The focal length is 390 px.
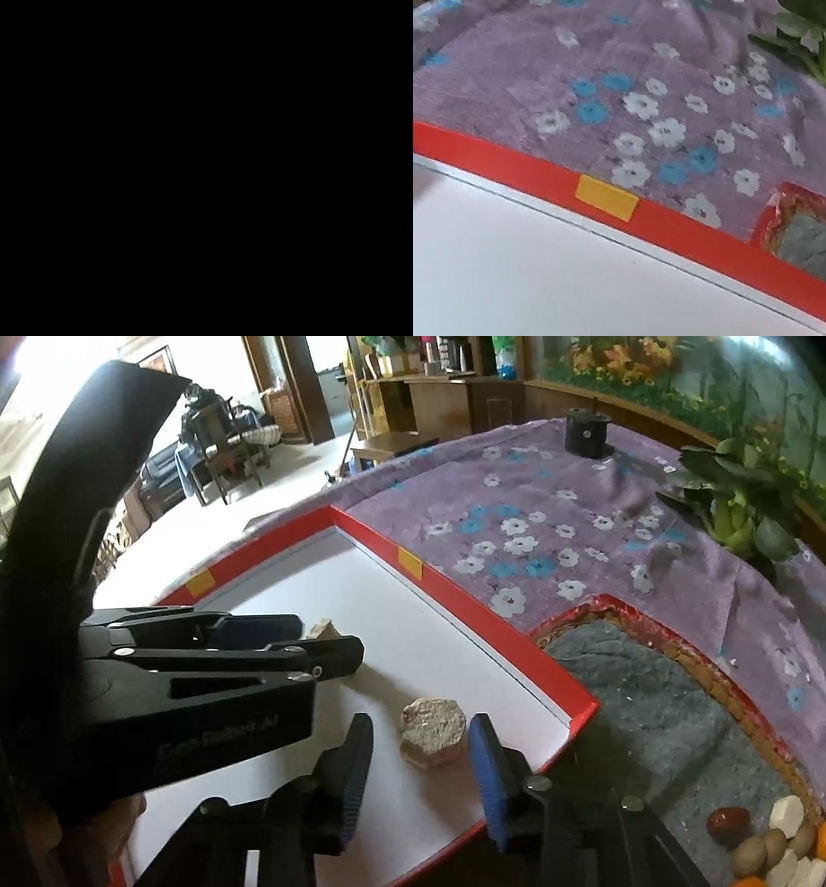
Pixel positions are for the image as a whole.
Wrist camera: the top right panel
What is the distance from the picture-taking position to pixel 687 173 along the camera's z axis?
22.3 cm

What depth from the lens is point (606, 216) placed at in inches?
6.60

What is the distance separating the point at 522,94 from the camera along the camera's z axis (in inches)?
9.50

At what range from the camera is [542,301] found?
142 millimetres

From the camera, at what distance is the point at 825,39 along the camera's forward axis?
338 millimetres

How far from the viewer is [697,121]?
0.853 feet

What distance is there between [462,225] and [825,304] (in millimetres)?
166

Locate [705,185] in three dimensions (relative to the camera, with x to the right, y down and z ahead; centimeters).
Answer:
(4.8, 0.9, 22.0)

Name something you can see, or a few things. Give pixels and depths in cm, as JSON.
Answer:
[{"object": "red-rimmed tray", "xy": [698, 243], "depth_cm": 16.0}]

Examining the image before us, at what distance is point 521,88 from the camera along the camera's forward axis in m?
0.245

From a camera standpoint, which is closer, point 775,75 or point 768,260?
point 768,260

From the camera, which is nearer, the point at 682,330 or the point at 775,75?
the point at 682,330

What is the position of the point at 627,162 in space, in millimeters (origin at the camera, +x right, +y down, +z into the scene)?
(4, -3, 218)

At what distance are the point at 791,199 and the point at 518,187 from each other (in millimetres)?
155

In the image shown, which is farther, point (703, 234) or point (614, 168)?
point (614, 168)

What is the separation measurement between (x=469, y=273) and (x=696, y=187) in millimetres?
130

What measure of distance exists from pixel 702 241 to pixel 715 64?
0.691 ft

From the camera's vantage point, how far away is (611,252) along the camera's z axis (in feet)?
0.547
